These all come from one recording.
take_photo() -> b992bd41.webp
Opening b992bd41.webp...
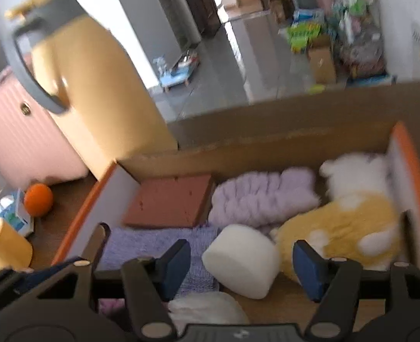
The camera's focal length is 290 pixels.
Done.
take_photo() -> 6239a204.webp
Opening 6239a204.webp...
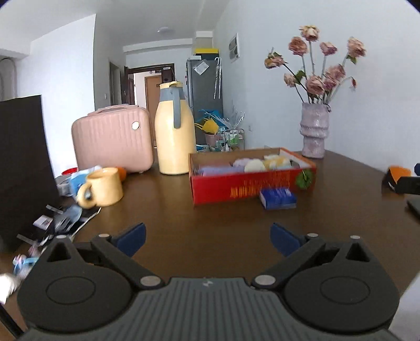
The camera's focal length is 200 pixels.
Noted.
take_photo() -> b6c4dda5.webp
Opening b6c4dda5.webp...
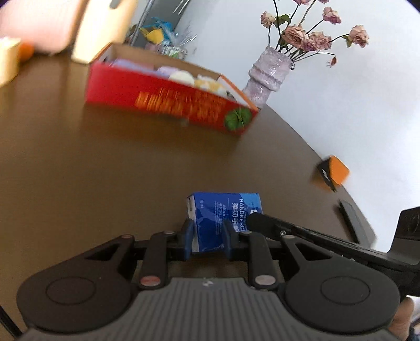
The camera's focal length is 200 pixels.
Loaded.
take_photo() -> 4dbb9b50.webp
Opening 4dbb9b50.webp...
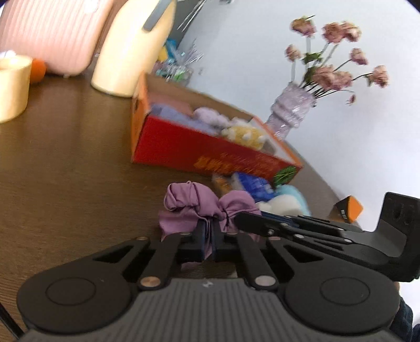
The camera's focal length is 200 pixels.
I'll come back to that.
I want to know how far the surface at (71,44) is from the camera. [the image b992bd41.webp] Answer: 11.5 inches
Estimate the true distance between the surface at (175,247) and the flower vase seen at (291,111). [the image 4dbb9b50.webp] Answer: 27.6 inches
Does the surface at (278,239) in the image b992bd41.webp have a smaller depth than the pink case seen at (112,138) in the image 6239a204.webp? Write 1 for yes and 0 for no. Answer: 1
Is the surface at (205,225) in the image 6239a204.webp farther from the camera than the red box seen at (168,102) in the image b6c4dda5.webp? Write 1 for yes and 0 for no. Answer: 1
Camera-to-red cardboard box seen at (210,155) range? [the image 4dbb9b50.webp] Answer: 10.9 inches
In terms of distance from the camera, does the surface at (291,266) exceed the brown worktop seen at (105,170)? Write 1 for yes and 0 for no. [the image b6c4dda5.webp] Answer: 0
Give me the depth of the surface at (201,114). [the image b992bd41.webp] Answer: 19.5 inches
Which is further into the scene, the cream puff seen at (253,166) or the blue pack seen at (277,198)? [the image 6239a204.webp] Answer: the cream puff
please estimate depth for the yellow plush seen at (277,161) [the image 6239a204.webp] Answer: 22.2 inches
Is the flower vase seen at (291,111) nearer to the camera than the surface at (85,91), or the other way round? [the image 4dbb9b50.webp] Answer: the surface at (85,91)
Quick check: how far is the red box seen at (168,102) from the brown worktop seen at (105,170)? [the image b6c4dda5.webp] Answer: 6.7 inches
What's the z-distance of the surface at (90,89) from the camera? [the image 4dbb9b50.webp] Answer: 13.2 inches
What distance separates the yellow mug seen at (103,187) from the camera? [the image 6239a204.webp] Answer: 17.4 inches
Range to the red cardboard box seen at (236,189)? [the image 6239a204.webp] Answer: 17.5 inches
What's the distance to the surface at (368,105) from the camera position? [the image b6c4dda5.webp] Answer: 19.6 inches
